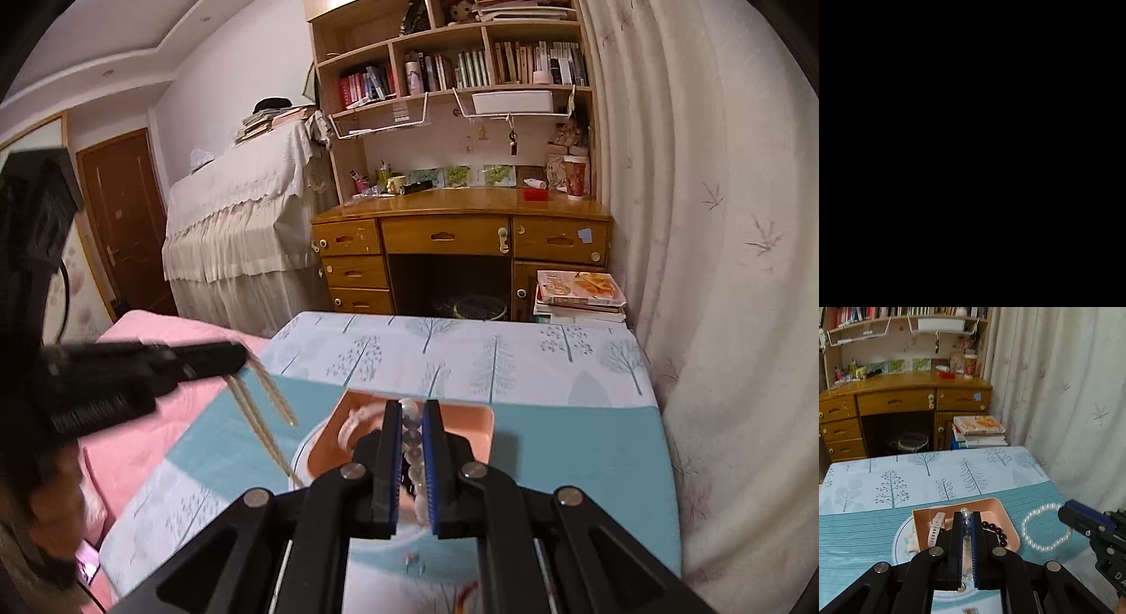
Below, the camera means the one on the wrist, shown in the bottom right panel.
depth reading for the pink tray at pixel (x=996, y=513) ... 36.2 centimeters
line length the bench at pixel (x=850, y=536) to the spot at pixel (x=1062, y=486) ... 64.0 centimeters
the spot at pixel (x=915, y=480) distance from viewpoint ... 43.0 centimeters
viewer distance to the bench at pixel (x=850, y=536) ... 27.3 centimeters
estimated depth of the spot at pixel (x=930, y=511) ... 31.8 centimeters
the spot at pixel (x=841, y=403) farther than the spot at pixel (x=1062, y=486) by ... 25.3 centimeters
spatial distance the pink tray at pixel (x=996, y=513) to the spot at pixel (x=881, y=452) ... 122.5 centimeters
